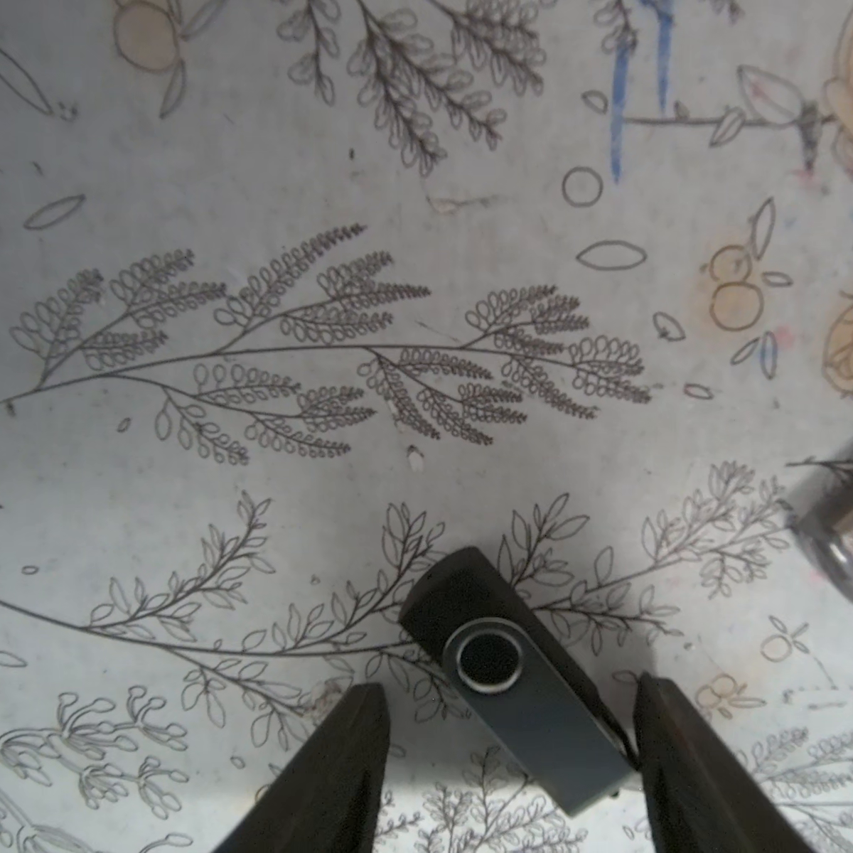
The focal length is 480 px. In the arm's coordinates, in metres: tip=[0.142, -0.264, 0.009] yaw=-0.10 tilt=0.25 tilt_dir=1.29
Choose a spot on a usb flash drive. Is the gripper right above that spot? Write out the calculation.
Usb flash drive: at (522, 693)
Going straight down, the gripper lands at: (499, 696)
Error right in the picture ≈ 0.003 m
Error up in the picture ≈ 0.008 m
Picture right, in the arm's axes = (cos(yaw), sin(yaw)) = (cos(-0.10), sin(-0.10)) = (0.995, -0.100)
Picture up, in the arm's axes = (-sin(yaw), cos(yaw)) = (0.100, 0.995)
Move = error right * picture right + error up * picture up = 0.003 * (0.995, -0.100) + 0.008 * (0.100, 0.995) = (0.004, 0.008) m
Target = tip + move = (0.142, -0.264) + (0.004, 0.008) = (0.146, -0.256) m
Length of the move = sqrt(0.004^2 + 0.008^2) = 0.009 m
Lined up (within 0.02 m)? 0.009 < 0.02, so yes
